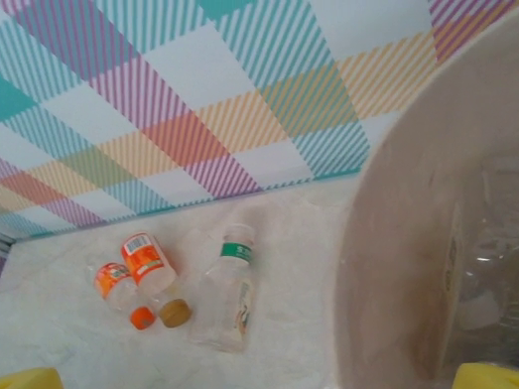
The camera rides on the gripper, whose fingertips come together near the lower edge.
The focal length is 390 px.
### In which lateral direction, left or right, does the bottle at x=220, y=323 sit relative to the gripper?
Measured against the claw, the bottle at x=220, y=323 lies left.

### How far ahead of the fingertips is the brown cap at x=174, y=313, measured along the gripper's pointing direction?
The forward distance from the fingertips along the tool axis to the brown cap at x=174, y=313 is 0.355m.

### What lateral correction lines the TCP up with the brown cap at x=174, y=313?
The lateral move that lines the hand up with the brown cap at x=174, y=313 is 0.105m to the left.

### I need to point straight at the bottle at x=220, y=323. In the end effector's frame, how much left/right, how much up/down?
Aligning the claw with the bottle at x=220, y=323 in the tool frame takes 0.042m to the left and 0.251m down.

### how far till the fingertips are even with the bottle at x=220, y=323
Ignoring sideways offset, the bottle at x=220, y=323 is ahead of the fingertips along the gripper's pointing direction by 0.342m.

